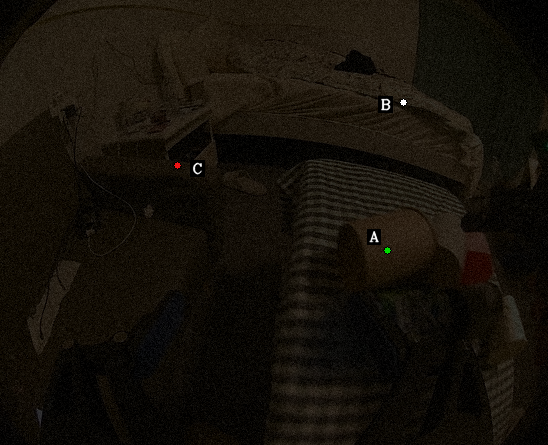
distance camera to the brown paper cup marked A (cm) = 16.1
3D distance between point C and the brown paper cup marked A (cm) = 52.9
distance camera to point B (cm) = 76.9
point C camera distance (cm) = 51.1
